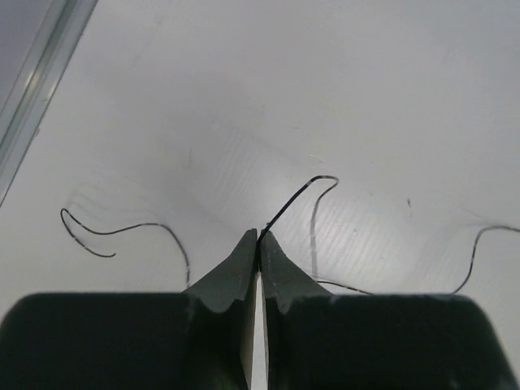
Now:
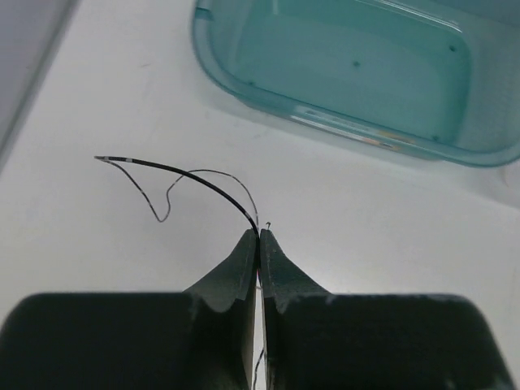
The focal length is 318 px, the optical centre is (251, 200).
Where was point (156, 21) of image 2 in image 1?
out of view
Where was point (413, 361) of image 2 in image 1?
on the gripper
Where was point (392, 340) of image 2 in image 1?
on the gripper
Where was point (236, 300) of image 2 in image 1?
on the gripper
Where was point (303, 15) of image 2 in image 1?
out of view
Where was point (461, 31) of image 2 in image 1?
out of view
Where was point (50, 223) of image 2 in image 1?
[166, 58]
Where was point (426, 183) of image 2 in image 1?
out of view
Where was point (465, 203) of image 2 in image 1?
out of view
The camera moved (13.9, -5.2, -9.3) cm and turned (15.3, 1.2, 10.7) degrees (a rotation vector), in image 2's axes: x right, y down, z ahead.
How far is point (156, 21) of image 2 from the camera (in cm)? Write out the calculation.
Match in image 1: out of view, so can't triangulate
Estimated depth ≈ 39.9 cm
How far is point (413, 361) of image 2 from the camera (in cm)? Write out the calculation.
Match in image 1: it moves with the camera, so can't triangulate
Estimated depth ≈ 2.8 cm
